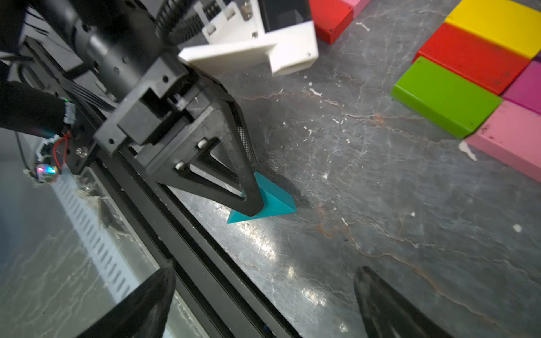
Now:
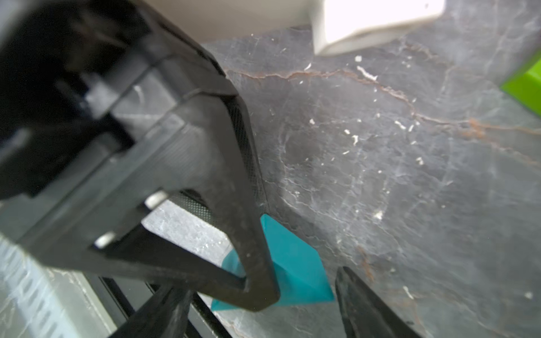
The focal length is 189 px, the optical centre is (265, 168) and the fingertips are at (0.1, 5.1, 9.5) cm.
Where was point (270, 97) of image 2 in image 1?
[258, 111]
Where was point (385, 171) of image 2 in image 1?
[328, 149]
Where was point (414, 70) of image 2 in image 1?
[342, 88]
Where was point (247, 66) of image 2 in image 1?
[244, 93]
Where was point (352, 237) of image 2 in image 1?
[310, 191]
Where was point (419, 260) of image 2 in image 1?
[350, 200]
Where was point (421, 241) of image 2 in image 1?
[351, 189]
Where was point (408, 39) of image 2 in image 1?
[339, 70]
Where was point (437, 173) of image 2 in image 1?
[358, 147]
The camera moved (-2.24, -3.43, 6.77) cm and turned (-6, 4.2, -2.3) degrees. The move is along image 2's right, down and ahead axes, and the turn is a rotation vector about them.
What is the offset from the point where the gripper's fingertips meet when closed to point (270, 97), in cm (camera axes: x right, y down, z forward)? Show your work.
Match in image 1: (258, 111)
Lens distortion: small
Corrected for the turn = (258, 111) rotated by (6, -4.2, 2.3) degrees = (246, 88)
Disparity in x = 246 - 270 = -24 px
Pixels from centre = 246 - 265 = -19 px
Depth = (focal length * move right - pixels from centre * move ahead) / disparity = (189 * (-2.24) - (-19) * 6.77) / (-24) = (-423.36 - (-128.63)) / (-24) = -294.73 / (-24) = 12.3 cm
Right of the camera ~ 0.3 cm
Down from the camera ~ -4.3 cm
Offset = (right, down, depth) - fingertips = (0.3, -4.3, 12.3) - (0.1, 5.1, 9.5) = (0.2, -9.4, 2.8) cm
Would closing now pinch that exact spot? no
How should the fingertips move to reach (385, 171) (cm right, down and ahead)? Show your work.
Match in image 1: (328, 149)
Lens distortion: small
Corrected for the turn = (328, 149) rotated by (6, -4.2, 2.3) degrees = (315, 132)
Disparity in x = 315 - 385 = -70 px
Pixels from centre = 315 - 265 = 50 px
Depth = (focal length * move right - pixels from centre * move ahead) / disparity = (189 * (-2.24) - 50 * 6.77) / (-70) = (-423.36 - 338.5) / (-70) = -761.86 / (-70) = 10.9 cm
Right of the camera = (x - centre x) * depth / focal length = (385 - 265) * 10.9 / 189 = 6.9 cm
Down from the camera = (y - centre y) * depth / focal length = (171 - 168) * 10.9 / 189 = 0.2 cm
Offset = (right, down, depth) - fingertips = (6.9, 0.2, 10.9) - (0.1, 5.1, 9.5) = (6.8, -4.9, 1.4) cm
Would closing now pinch that exact spot? no
